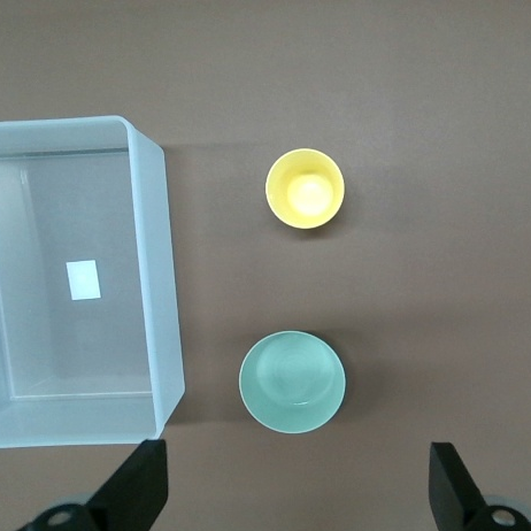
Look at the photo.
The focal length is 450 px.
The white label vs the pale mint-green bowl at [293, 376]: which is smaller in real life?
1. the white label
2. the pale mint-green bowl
1
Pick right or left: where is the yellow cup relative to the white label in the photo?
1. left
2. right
2
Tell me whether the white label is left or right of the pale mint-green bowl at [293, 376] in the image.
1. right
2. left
2
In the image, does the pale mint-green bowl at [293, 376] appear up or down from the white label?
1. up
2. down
2
